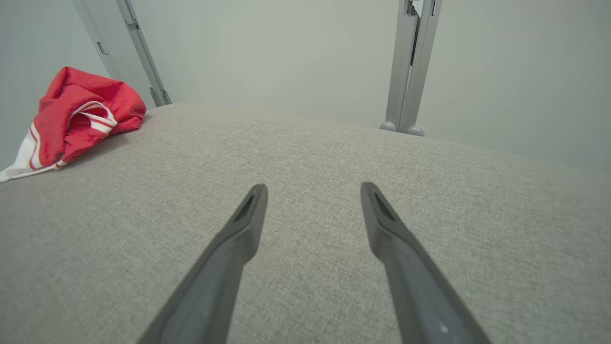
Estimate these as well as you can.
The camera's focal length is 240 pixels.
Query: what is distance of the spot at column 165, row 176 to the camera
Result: approx. 23.3 cm
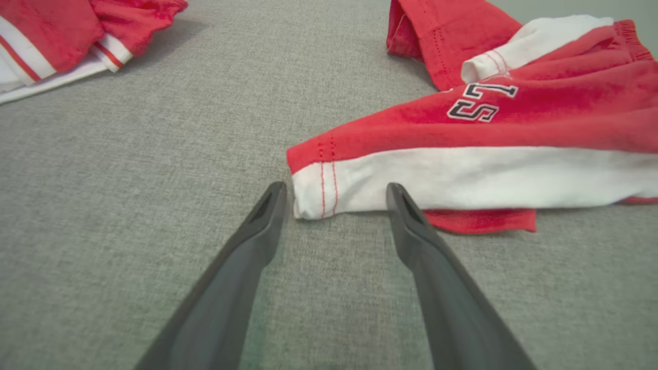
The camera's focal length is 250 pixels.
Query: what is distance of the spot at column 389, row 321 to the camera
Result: approx. 9.1 cm
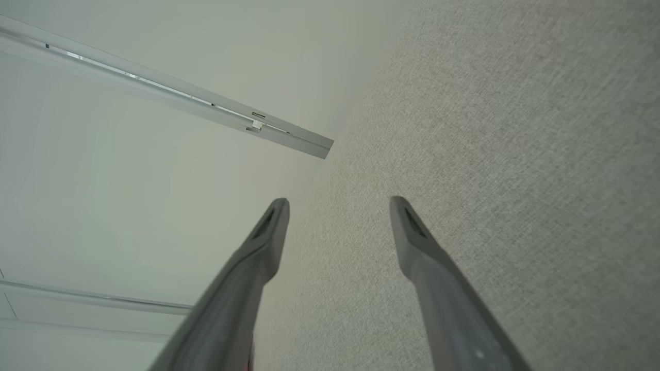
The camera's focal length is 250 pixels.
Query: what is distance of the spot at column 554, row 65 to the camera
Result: approx. 13.5 cm
